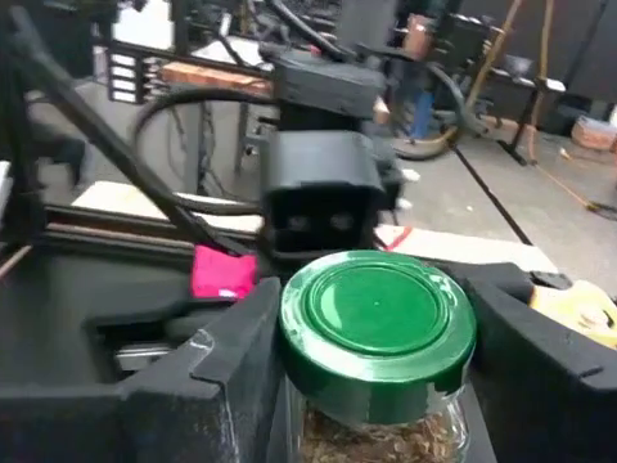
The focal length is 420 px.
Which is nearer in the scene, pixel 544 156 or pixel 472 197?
pixel 472 197

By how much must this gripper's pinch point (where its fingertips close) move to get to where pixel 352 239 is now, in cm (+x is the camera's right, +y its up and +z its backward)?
(0.2, 1.4, -8.2)

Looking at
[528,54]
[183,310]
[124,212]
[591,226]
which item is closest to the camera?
[183,310]

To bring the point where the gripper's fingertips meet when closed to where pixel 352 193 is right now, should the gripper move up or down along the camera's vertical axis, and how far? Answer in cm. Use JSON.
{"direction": "up", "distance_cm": 3.3}

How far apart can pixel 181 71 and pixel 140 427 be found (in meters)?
1.628

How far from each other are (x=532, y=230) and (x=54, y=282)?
2.995 m

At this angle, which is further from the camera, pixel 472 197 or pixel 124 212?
pixel 472 197

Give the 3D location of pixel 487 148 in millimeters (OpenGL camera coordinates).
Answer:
(1985, 917, -4491)

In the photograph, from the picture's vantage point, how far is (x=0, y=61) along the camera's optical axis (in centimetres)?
41.8

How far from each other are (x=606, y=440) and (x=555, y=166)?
193.99 inches

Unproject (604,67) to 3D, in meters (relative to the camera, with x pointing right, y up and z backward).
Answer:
(3.021, 1.673, -4.013)

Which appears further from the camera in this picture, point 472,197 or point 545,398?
point 472,197

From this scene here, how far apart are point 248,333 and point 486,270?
0.143 meters

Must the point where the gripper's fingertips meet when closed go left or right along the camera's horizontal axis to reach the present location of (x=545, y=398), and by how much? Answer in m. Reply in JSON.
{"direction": "right", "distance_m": 0.019}

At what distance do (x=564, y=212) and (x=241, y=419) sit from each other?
3790 mm

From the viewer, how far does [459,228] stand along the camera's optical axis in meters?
2.675

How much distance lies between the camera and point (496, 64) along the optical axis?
388.0 cm

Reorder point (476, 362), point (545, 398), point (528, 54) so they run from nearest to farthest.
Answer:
1. point (545, 398)
2. point (476, 362)
3. point (528, 54)

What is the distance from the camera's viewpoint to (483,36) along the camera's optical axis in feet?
11.166

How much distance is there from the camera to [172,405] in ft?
0.154

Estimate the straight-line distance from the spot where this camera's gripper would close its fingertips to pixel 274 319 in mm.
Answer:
33

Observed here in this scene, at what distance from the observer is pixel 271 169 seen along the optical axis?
0.551 ft

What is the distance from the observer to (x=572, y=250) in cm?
267.2

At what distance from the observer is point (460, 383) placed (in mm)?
82

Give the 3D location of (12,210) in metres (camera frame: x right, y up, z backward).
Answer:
(-0.334, 0.024, -0.496)

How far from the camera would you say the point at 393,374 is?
0.076m

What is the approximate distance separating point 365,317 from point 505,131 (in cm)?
488.5
